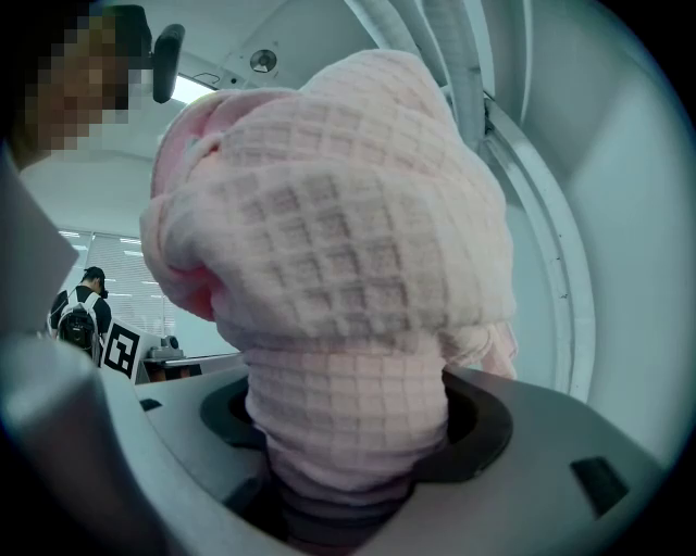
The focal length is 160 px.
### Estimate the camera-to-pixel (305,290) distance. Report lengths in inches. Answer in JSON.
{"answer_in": 2.5}

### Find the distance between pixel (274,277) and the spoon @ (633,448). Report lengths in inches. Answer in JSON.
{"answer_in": null}

